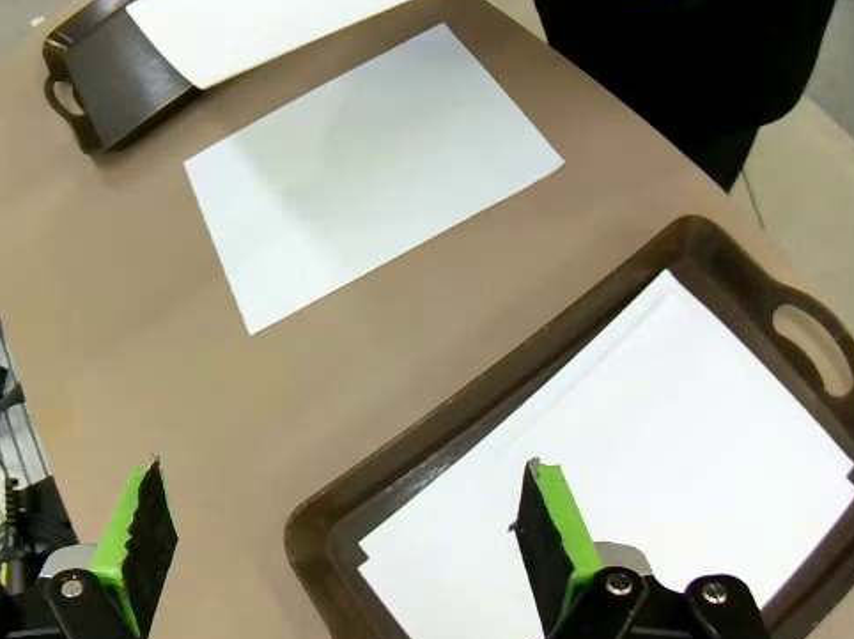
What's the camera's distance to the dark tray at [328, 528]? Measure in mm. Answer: Approximately 425 millimetres
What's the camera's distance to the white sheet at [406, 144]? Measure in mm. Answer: Approximately 552 millimetres
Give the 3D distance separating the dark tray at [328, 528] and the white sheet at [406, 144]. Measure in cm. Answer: Approximately 32.6 centimetres
